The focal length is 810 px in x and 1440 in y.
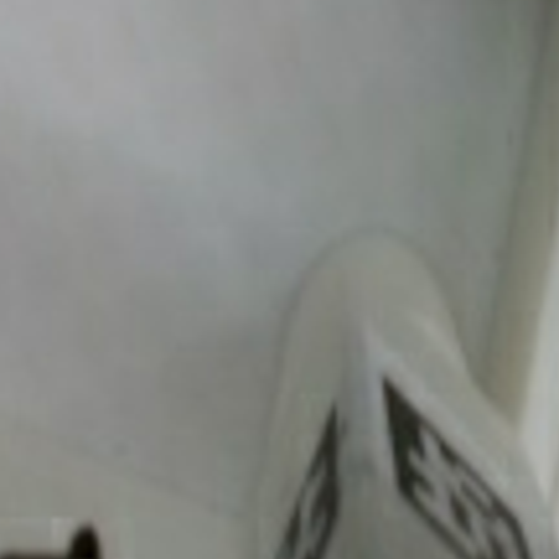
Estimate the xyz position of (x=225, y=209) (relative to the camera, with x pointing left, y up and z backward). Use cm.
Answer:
(0.9, 0.7, -14.2)

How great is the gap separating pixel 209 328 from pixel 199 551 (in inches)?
0.83

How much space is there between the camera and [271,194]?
141 mm

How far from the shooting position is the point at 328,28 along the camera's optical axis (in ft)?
0.449

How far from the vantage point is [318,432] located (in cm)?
9.5

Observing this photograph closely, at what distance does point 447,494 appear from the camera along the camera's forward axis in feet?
0.283

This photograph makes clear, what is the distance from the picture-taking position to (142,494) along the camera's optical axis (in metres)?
0.147

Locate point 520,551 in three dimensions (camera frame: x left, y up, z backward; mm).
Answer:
(-25, -16, -86)

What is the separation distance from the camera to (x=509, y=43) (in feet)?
0.443

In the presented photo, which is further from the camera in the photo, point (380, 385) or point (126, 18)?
point (126, 18)

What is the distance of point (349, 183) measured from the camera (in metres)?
0.140

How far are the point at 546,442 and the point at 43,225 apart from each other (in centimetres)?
8.5

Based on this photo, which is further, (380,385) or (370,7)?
(370,7)

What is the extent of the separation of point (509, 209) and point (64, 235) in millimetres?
76

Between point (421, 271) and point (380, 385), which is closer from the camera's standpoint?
point (380, 385)

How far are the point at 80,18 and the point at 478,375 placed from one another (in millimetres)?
76

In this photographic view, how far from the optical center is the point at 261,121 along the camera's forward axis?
0.459 feet

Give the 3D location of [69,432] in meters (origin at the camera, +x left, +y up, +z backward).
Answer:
(0.036, -0.015, -0.149)

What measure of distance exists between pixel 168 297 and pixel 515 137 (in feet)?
0.203

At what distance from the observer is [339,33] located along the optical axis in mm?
137
